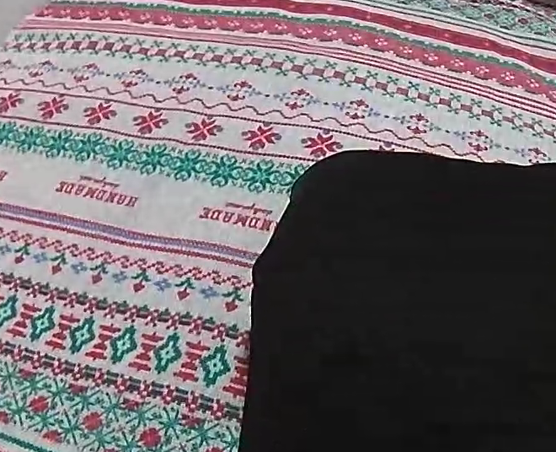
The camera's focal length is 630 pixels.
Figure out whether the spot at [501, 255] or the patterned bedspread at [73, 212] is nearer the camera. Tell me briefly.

The spot at [501, 255], I think.

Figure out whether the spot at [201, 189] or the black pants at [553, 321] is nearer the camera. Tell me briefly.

The black pants at [553, 321], I think.

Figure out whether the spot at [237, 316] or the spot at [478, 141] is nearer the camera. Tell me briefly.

The spot at [237, 316], I think.

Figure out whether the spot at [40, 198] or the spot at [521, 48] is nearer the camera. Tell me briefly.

The spot at [40, 198], I think.

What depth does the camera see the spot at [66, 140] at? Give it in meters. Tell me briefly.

Somewhere near 0.285 meters.

